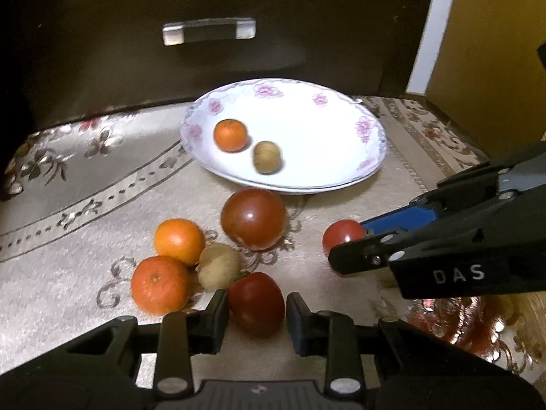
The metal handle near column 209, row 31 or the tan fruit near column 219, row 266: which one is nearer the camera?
The tan fruit.
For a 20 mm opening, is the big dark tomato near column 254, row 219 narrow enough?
No.
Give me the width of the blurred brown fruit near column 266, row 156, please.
22 mm.
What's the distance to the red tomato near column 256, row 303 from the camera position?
136 mm.
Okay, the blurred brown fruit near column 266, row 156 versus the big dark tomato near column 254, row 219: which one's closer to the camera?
The big dark tomato.
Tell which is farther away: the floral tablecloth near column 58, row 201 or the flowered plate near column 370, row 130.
The flowered plate.
